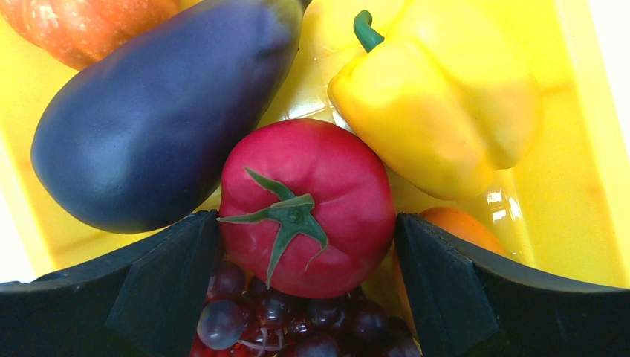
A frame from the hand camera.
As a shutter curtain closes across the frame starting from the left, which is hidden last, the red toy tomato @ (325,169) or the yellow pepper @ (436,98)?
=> the yellow pepper
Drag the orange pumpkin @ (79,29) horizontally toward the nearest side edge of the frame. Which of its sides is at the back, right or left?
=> right
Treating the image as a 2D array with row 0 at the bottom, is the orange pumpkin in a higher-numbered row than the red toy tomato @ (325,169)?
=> yes
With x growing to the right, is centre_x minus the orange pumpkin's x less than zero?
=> no
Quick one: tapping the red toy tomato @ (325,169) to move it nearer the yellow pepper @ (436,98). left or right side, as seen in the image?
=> left
